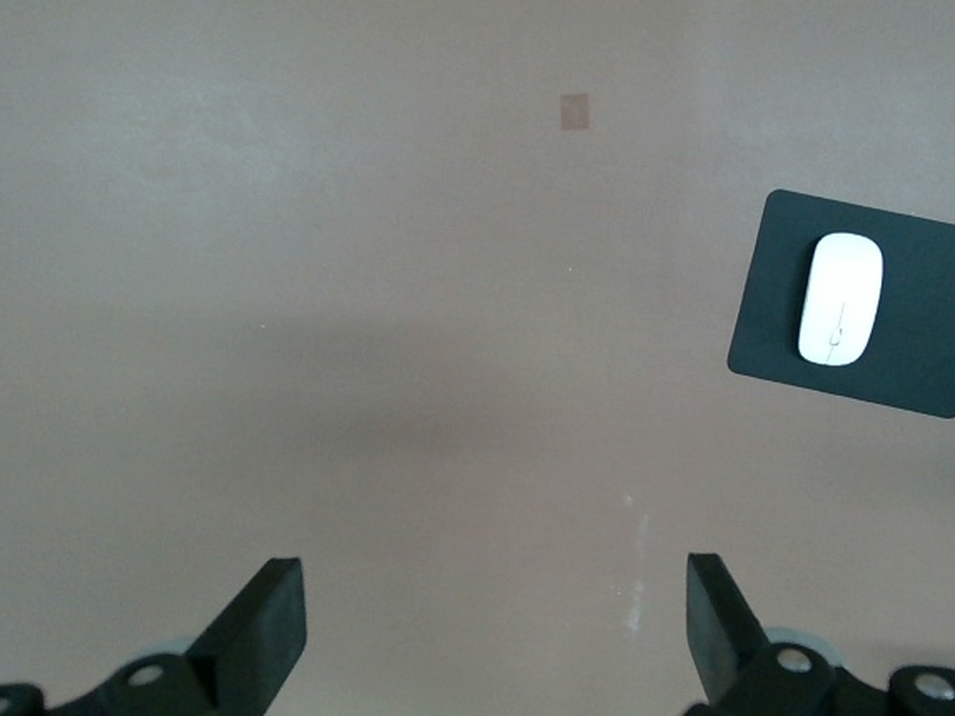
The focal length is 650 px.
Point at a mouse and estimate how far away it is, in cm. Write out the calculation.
Pixel: (843, 289)
Edges: (830, 364), (853, 235)
Size in the image = sqrt((853 - 830)^2 + (364 - 235)^2) = 131 px
Real size ≈ 11.1 cm
Distance from the camera = focal length * real size / size in the image = 650 * 11.1 / 131 = 55.1 cm
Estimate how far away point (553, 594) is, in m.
0.616
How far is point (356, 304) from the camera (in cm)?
59.4
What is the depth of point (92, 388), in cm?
62.8
